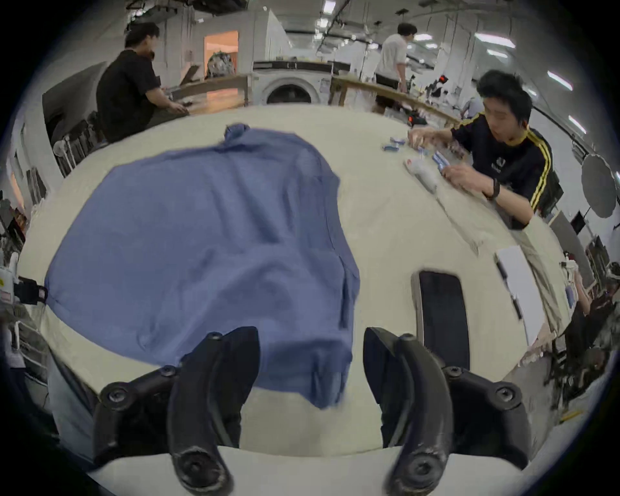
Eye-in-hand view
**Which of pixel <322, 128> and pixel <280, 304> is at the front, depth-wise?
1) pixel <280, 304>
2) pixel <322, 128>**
1

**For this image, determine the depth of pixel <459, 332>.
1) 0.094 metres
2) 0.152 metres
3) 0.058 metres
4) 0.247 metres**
2

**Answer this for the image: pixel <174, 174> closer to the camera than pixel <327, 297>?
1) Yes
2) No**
2

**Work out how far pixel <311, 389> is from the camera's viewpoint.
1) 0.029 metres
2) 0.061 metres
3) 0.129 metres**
3

